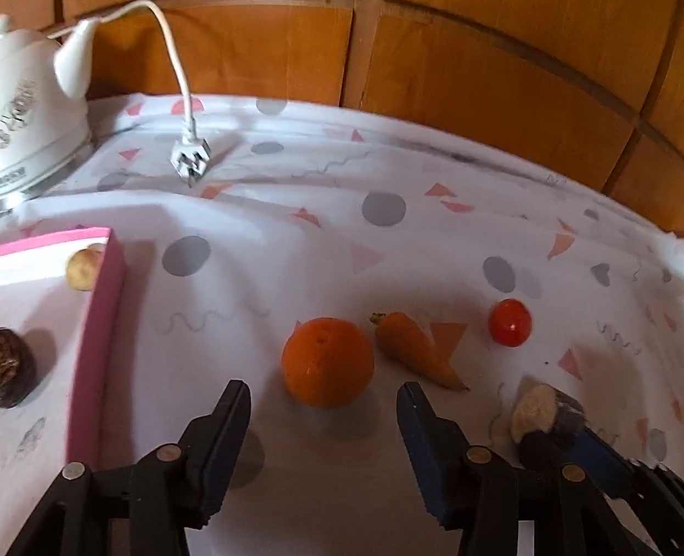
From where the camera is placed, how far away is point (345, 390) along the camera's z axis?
0.13 metres

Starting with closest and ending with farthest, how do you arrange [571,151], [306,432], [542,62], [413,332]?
[306,432]
[413,332]
[542,62]
[571,151]

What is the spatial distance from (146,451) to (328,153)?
27.4 centimetres

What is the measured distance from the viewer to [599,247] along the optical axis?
0.843ft

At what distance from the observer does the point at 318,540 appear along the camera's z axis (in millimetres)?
101

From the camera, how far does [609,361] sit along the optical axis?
20.0 cm

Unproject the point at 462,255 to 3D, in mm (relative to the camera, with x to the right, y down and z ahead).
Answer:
(88, -17, 237)

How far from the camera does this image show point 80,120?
237 millimetres

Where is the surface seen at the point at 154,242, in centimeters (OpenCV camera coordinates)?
(-11.6, -2.4, 18.7)

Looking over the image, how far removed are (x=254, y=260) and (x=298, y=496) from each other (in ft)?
0.42

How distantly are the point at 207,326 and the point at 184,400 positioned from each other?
41mm

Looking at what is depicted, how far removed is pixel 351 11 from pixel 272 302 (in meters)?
0.30

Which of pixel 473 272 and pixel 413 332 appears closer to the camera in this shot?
pixel 413 332

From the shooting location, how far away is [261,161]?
27.5cm

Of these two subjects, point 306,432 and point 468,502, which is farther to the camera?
point 306,432

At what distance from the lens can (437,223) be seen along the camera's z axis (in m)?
0.24

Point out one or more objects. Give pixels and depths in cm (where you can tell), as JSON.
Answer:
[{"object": "white kettle", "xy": [18, 130]}, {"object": "wooden panel wall", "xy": [490, 53], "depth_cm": 27.7}, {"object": "carrot", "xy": [413, 350], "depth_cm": 16.0}, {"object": "orange", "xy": [328, 362], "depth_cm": 12.7}, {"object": "red tomato", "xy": [509, 322], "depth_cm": 18.2}, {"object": "pink tray", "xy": [100, 333], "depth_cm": 12.6}]

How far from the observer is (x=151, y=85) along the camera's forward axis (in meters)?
0.30
